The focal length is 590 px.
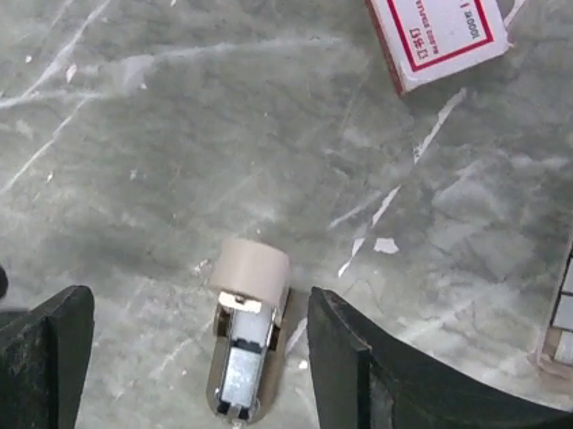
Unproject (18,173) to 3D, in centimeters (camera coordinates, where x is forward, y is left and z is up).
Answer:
(24.6, 11.7, 1.8)

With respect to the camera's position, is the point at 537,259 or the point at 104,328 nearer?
the point at 537,259

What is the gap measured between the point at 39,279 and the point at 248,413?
109 millimetres

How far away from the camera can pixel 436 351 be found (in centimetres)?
23.8

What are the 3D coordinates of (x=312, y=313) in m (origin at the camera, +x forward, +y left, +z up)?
(0.132, -0.005, -0.022)

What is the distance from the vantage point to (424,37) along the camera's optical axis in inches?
7.97

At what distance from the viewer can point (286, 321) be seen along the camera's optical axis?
24.2 cm

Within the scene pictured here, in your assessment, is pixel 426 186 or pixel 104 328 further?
pixel 104 328

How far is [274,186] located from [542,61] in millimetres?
104

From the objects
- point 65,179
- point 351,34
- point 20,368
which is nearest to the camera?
point 20,368

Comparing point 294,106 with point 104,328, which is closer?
point 294,106

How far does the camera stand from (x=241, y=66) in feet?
0.747

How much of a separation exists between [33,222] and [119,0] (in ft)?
0.333

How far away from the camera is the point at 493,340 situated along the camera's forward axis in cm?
23.4

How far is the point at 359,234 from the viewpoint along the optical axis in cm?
23.3

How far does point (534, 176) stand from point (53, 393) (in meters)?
0.182

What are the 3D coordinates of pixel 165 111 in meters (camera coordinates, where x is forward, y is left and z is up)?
(0.234, 0.049, 0.041)

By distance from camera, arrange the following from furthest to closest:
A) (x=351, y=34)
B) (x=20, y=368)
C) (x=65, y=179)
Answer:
(x=65, y=179) > (x=351, y=34) > (x=20, y=368)

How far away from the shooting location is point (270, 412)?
0.250 meters

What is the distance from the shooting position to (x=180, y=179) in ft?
0.781

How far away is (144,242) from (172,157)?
1.52 inches

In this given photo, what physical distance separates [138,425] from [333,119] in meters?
0.160

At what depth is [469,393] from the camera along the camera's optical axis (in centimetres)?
8.0
